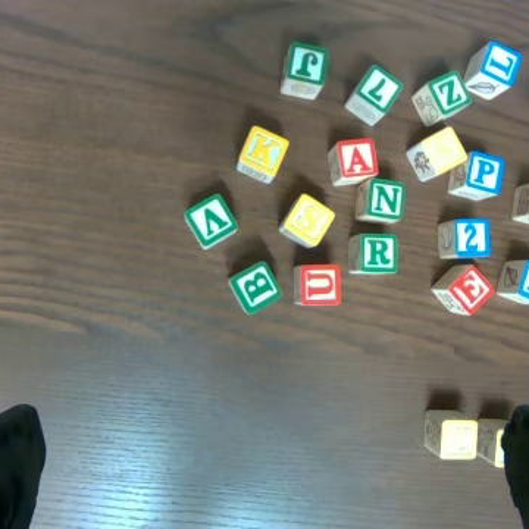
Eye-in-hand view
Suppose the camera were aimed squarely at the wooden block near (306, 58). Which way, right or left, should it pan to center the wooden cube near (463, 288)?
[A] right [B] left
A
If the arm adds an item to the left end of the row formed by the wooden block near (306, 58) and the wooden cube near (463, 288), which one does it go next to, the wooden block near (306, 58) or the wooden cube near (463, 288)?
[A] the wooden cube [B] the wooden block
B
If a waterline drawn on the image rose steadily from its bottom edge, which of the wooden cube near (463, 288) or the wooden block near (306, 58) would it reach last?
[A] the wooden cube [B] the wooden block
B
